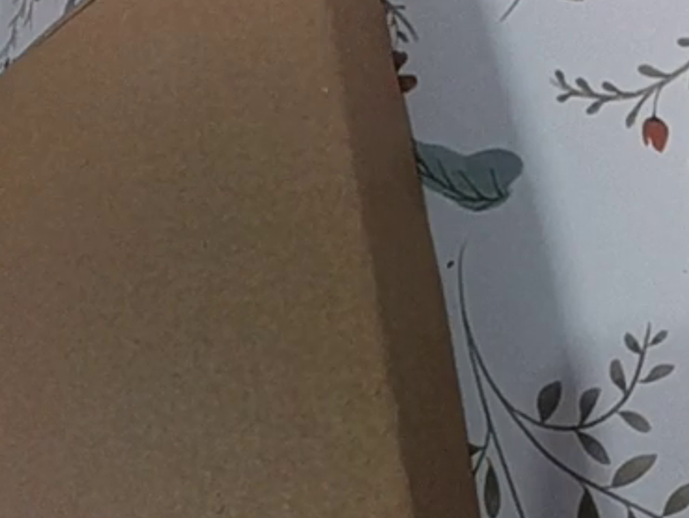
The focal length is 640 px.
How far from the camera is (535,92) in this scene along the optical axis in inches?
4.63

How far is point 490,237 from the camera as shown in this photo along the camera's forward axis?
117mm

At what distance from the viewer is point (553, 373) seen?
4.17 inches

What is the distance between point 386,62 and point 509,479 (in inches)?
3.36

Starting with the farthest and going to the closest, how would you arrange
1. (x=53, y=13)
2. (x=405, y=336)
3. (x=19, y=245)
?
1. (x=53, y=13)
2. (x=19, y=245)
3. (x=405, y=336)

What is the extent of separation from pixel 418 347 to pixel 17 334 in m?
0.093

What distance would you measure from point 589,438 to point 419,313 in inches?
1.44

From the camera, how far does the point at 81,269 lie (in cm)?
12.3

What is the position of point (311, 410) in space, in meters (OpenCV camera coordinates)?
(-0.005, 0.022, 0.090)

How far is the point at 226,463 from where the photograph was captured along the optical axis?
0.096 metres

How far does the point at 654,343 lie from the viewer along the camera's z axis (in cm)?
9.8

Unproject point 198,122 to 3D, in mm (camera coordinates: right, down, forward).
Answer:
(-27, -25, 114)

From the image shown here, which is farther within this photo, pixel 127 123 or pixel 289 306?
pixel 127 123

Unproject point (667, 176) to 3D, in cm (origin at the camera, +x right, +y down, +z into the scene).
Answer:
(5.7, -1.6, 10.2)

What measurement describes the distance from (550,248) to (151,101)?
0.269 feet

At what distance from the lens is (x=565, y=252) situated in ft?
0.358

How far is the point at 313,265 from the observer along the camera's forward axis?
0.312 ft

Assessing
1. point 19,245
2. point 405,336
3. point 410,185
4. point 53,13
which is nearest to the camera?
point 405,336

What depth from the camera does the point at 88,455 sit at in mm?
113

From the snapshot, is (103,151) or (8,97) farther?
(8,97)

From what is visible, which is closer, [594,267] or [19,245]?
[594,267]

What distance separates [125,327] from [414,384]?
0.055 meters
